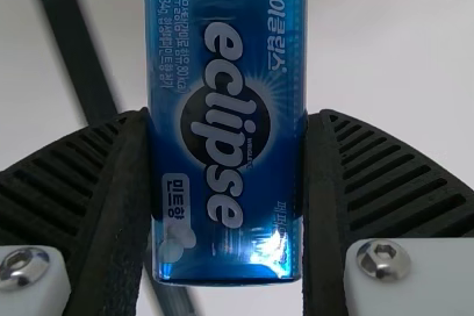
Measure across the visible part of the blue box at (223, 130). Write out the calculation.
Physical span ≈ 3.5 cm
Edge pixels: (150, 130), (303, 130)
Apparent span = 303 − 150 = 153 px
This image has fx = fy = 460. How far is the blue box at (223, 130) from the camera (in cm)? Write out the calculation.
Distance from the camera = focal length × physical span ÷ apparent span = 460 × 3.5 ÷ 153 = 10.5 cm
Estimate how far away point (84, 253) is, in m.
0.071
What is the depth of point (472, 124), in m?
0.207
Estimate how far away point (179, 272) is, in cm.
10.7
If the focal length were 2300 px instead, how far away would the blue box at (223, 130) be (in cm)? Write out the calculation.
Distance from the camera = focal length × physical span ÷ apparent span = 2300 × 3.5 ÷ 153 = 52.6 cm
